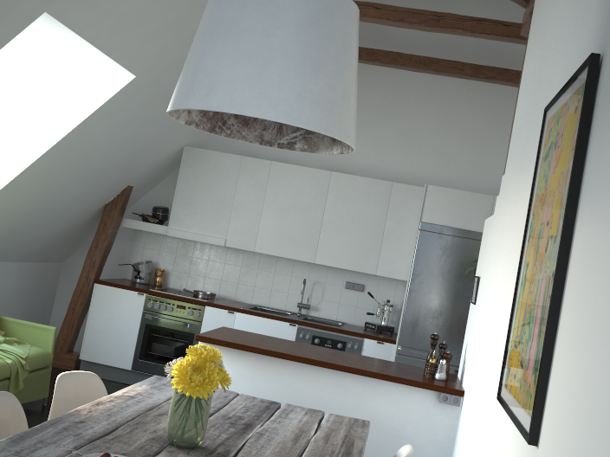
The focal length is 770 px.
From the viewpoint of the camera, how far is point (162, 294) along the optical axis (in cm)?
728

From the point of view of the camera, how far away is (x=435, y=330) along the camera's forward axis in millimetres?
6902

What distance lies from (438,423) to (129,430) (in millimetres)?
2342

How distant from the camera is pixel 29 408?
231 inches

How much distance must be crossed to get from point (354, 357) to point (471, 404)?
1193 mm

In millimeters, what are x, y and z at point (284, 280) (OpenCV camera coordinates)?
(-208, 535, 7885)

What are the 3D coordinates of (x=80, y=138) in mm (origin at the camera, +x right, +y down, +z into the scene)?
(-1722, -694, 5873)

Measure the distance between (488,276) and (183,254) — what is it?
4.29 meters

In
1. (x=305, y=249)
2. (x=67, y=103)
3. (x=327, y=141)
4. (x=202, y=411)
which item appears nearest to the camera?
(x=202, y=411)

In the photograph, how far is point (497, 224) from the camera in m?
4.42

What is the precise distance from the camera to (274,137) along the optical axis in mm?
3133

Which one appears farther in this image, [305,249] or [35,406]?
[305,249]

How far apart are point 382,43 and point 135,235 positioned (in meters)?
3.27

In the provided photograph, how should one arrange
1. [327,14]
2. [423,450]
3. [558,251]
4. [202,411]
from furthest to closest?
[423,450]
[202,411]
[327,14]
[558,251]

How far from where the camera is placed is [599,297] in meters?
1.85

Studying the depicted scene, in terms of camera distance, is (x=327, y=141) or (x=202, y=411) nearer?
(x=202, y=411)

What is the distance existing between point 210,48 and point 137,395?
169cm

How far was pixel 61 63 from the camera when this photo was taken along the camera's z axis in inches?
223

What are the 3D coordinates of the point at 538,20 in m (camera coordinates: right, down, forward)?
(1.29, -1.15, 4.20)

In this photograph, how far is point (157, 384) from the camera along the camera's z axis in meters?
3.78

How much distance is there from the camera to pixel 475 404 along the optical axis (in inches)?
156

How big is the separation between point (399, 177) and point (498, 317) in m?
4.24

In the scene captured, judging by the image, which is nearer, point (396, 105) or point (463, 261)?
point (463, 261)
